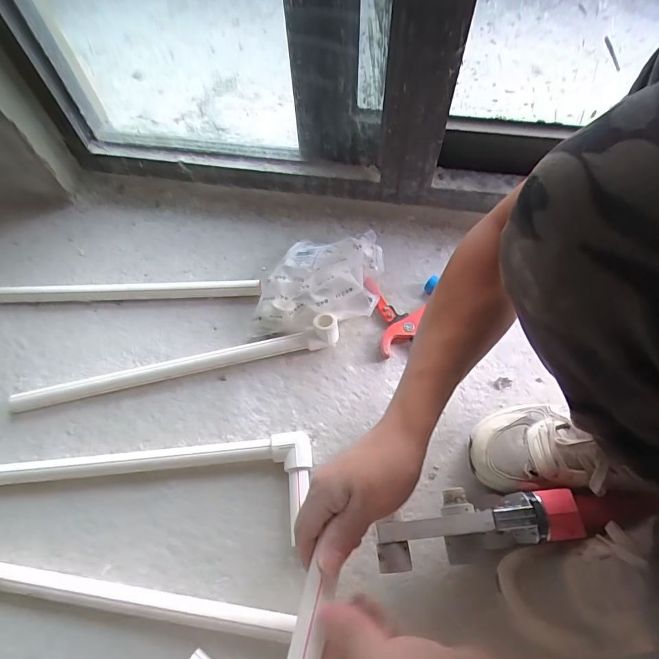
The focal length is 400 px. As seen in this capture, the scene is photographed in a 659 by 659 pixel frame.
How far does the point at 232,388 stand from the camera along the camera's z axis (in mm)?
597

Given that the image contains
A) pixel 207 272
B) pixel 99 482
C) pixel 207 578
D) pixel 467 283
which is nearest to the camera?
pixel 467 283

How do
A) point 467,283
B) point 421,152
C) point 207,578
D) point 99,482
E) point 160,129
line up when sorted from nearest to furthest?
point 467,283 → point 207,578 → point 99,482 → point 421,152 → point 160,129

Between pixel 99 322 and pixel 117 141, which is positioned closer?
pixel 99 322

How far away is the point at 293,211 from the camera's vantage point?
74.2 cm

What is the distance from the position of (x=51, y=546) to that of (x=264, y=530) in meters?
0.27

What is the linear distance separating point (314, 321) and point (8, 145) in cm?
62.6

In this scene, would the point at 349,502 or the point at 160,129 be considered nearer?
the point at 349,502

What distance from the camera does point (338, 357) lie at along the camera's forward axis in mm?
618

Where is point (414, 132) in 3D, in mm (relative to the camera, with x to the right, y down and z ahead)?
(127, -296, 598)

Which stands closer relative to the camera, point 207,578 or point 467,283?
point 467,283

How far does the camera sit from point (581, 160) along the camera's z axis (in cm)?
18.3

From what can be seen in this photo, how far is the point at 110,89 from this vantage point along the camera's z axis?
117.3cm

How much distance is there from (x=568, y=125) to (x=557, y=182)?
0.56m

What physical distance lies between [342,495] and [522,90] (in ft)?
2.04

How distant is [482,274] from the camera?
0.36 m

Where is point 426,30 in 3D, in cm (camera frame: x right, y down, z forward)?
(11.8, -36.3, 48.5)

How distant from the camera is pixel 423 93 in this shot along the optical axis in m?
0.54

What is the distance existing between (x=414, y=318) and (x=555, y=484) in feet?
0.93

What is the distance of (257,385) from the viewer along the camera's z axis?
0.59m

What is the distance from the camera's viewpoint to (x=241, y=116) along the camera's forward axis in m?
1.10

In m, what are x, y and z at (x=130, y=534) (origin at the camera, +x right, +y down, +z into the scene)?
(-0.252, 0.260, 0.507)

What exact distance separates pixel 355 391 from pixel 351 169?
391 mm
